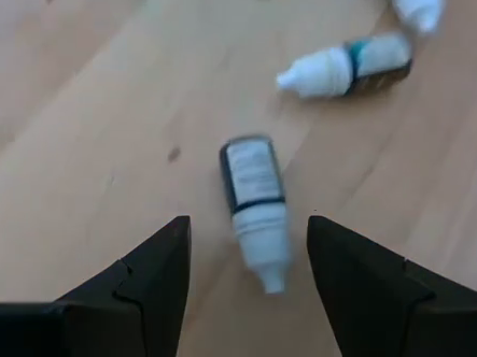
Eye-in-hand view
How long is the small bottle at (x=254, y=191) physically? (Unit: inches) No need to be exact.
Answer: My estimate is 2 in.
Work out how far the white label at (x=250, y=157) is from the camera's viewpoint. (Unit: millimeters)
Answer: Depth: 114 mm.
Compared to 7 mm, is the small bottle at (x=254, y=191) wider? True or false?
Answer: true
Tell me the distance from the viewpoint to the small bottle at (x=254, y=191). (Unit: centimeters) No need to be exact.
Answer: About 11 cm from the camera.
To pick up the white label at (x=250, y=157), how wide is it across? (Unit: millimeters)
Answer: That'd be about 14 mm.
